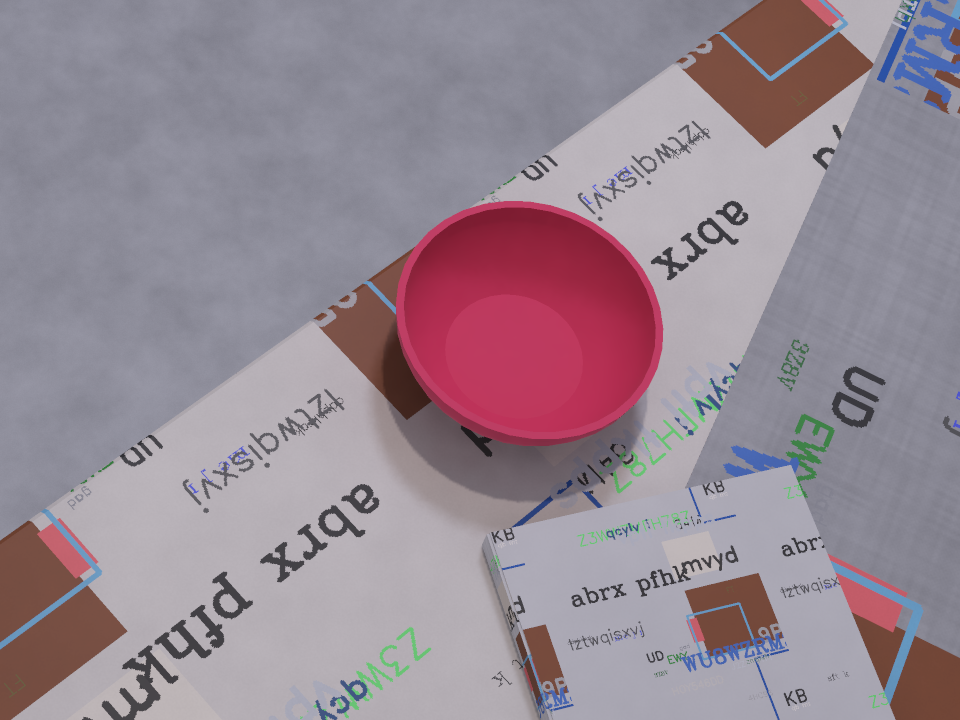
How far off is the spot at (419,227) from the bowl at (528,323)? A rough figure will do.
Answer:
1.08 m
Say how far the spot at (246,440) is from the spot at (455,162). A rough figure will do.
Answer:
1.17 m
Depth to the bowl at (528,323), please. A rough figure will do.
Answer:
0.84 m
